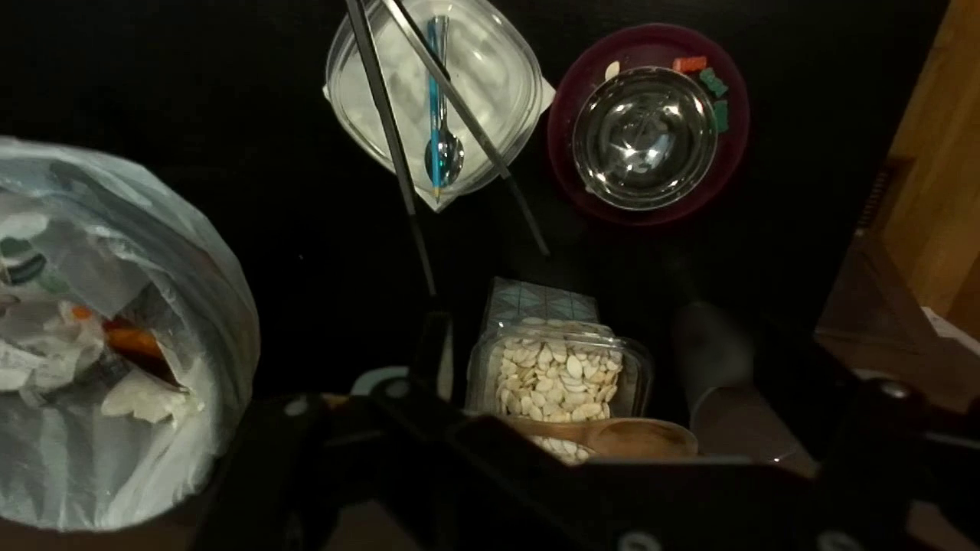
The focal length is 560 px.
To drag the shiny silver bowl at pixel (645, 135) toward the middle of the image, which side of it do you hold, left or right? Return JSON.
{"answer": "left"}
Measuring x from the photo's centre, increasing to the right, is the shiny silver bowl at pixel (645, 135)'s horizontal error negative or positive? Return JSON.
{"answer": "positive"}
